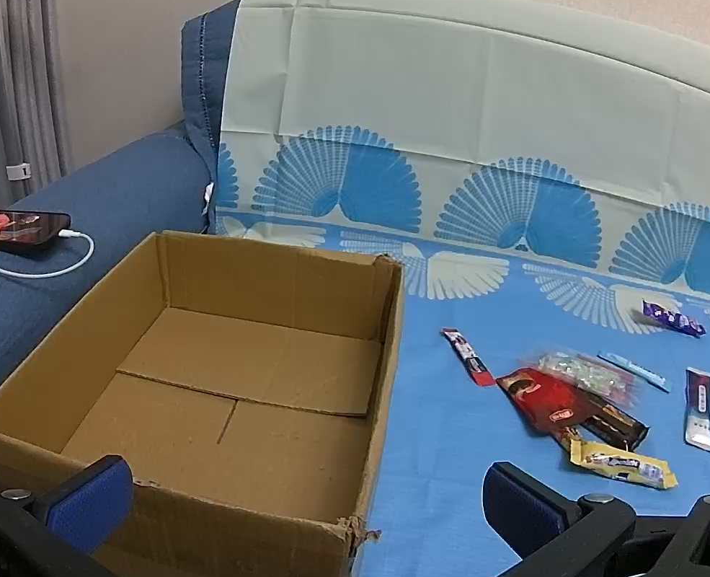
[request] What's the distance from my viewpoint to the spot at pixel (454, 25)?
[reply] 28.6in
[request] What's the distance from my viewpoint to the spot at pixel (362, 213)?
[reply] 33.2in
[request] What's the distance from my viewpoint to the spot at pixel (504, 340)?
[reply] 26.0in
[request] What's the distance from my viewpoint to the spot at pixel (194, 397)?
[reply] 19.6in
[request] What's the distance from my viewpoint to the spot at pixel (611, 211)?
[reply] 30.8in
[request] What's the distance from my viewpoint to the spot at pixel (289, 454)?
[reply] 17.8in
